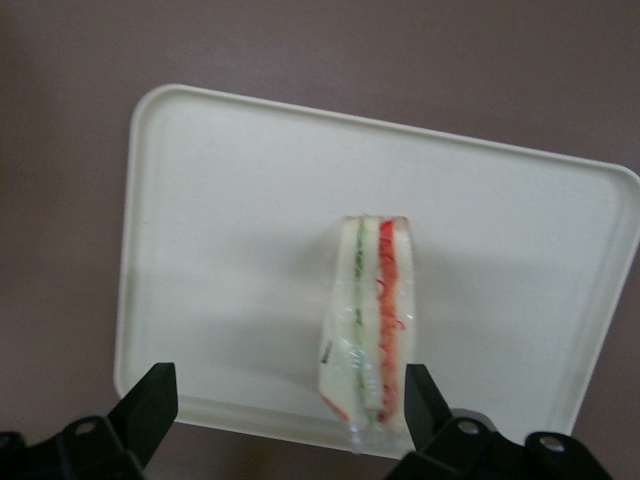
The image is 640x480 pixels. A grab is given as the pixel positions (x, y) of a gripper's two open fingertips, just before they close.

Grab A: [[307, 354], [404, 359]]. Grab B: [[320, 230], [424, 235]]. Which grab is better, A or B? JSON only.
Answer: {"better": "A", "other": "off_balance"}

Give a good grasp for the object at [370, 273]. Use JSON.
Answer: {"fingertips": [[309, 321], [422, 330]]}

